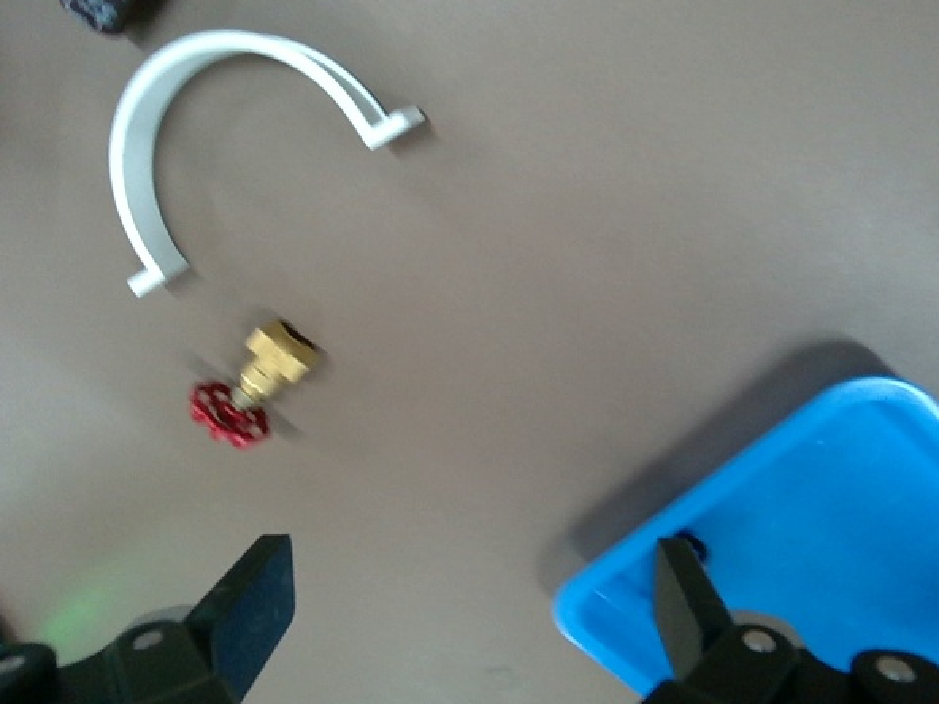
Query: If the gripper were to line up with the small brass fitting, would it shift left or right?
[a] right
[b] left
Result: [b] left
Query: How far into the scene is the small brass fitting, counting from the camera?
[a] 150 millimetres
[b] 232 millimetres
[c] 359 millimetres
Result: [c] 359 millimetres
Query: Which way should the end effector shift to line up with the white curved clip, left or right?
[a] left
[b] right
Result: [a] left
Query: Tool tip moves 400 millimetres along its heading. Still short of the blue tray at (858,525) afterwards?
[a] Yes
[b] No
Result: [b] No
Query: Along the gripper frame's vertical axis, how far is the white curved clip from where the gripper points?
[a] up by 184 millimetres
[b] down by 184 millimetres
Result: [a] up by 184 millimetres
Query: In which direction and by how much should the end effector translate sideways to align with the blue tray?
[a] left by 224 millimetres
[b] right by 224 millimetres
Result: [b] right by 224 millimetres
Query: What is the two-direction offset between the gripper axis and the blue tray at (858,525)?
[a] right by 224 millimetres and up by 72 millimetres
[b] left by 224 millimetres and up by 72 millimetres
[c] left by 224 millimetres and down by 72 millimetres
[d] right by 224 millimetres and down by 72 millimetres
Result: [d] right by 224 millimetres and down by 72 millimetres
